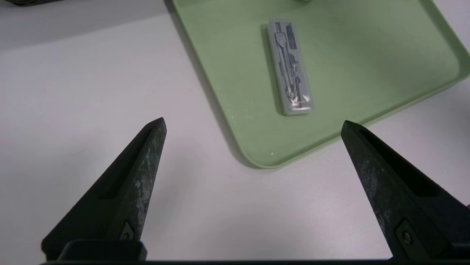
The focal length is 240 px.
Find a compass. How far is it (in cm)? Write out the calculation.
Position in the image: (289, 68)
Opposite edges: (274, 69), (303, 63)
Apparent span = √((303 - 274)² + (69 - 63)²) = 30 px
Real span ≈ 3.7 cm
Distance from the camera = focal length · real span / apparent span = 240 · 3.7 / 30 = 29.6 cm
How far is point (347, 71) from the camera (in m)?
0.31
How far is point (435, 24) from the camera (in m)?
0.36
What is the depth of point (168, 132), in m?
0.25
